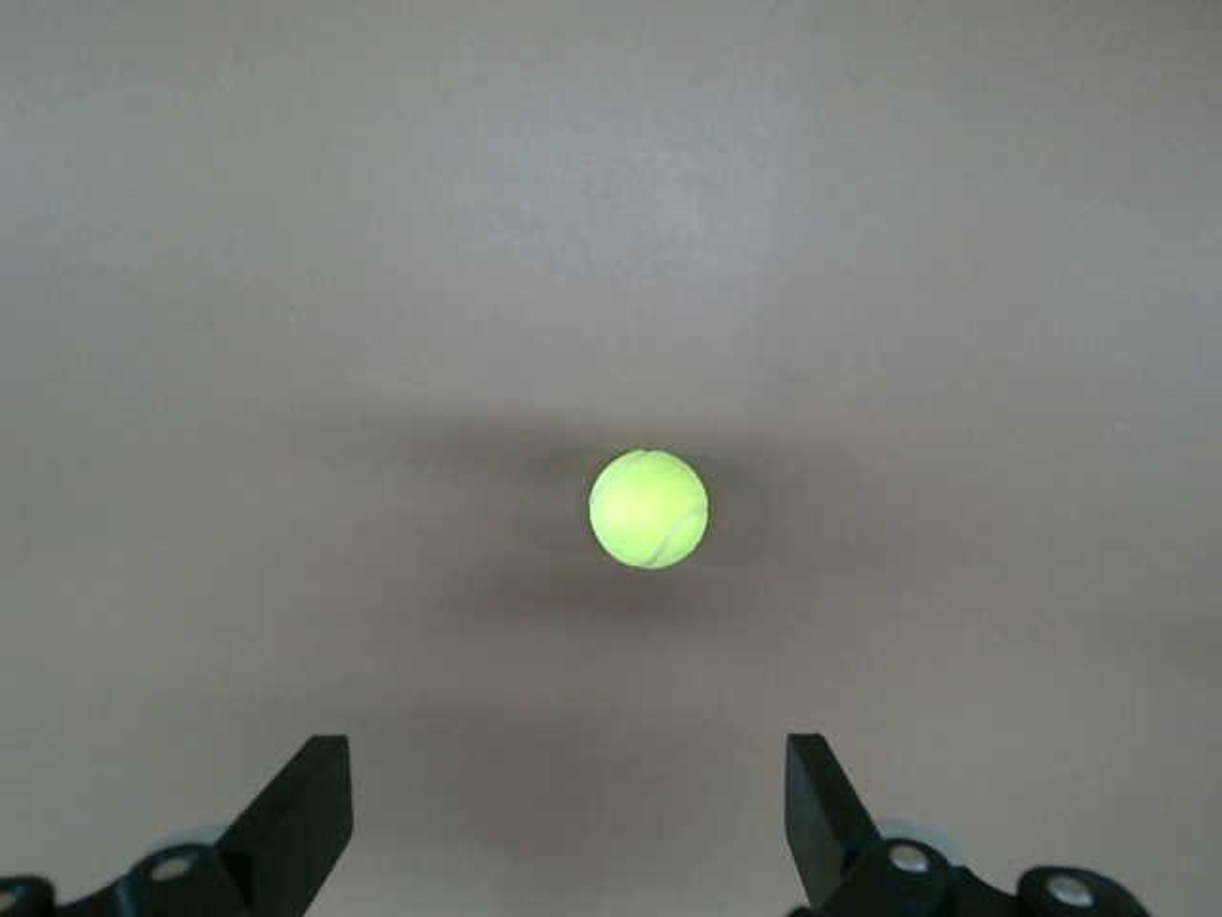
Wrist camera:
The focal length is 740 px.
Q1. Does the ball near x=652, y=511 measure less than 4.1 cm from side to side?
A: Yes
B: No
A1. B

